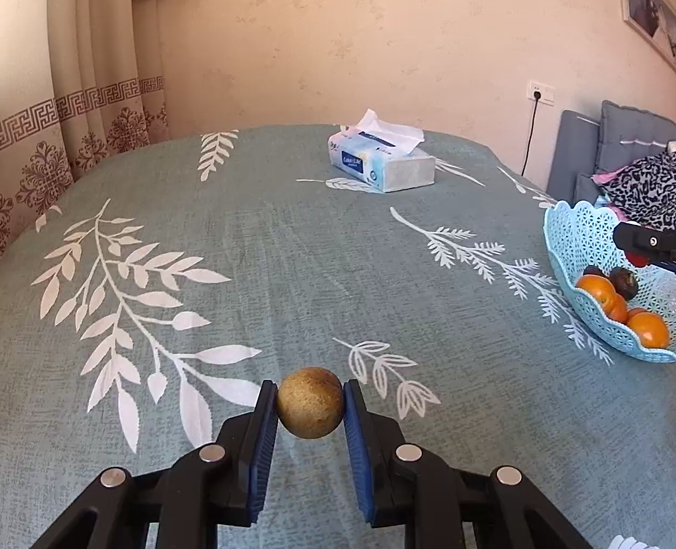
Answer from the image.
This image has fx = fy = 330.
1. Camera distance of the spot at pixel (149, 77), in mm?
824 mm.
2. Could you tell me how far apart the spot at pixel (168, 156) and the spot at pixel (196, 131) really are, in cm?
69.2 cm.
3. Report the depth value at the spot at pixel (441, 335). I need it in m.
0.222 m.
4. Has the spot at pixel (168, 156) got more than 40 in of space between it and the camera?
No.
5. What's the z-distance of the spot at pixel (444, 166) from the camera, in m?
0.497 m.
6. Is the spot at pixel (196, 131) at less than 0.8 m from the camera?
No.
